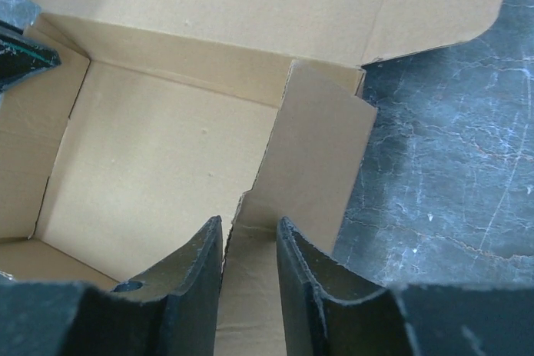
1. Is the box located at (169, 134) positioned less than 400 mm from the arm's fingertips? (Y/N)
Y.
